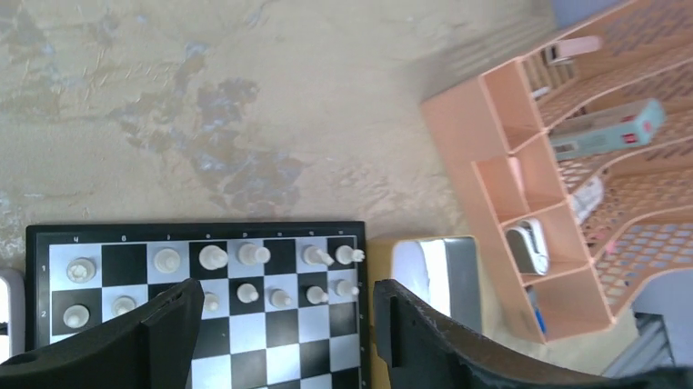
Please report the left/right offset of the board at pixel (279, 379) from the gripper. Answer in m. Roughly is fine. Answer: 0.02 left
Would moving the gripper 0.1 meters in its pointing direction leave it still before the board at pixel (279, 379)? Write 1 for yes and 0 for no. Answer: 0
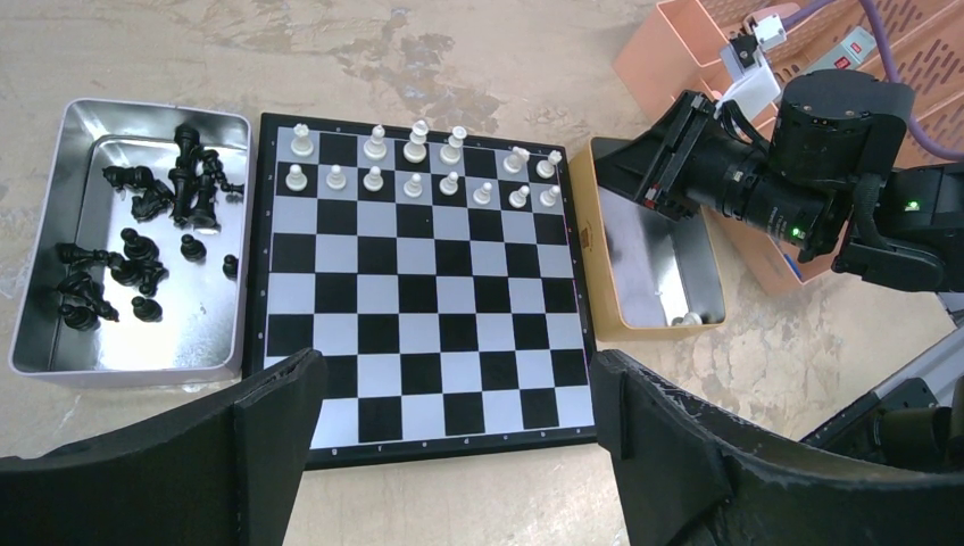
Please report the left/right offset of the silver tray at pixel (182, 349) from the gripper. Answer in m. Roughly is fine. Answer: 0.21 left
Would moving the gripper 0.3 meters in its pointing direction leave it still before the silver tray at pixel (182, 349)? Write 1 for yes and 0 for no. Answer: 0
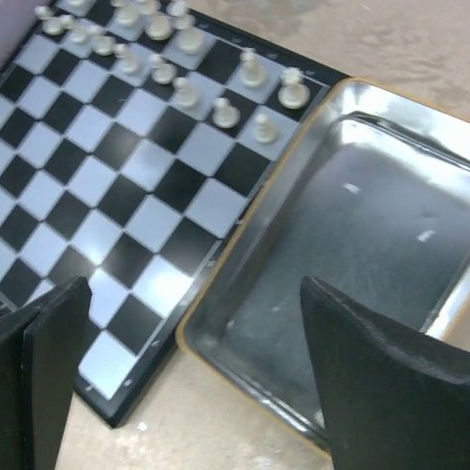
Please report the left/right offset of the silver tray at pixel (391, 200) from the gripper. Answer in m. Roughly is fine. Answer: 0.13 right
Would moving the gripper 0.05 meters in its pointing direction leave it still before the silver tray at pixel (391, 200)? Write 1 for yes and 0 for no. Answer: 1
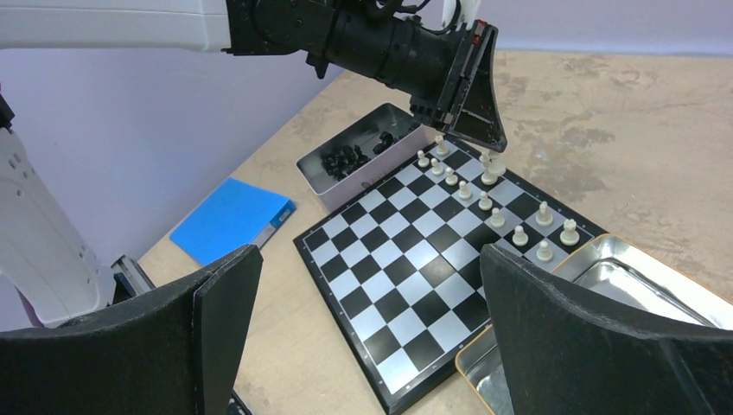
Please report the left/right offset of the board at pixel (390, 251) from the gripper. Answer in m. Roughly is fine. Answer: 0.02 right
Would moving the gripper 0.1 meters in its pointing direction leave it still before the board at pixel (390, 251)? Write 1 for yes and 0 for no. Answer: 1
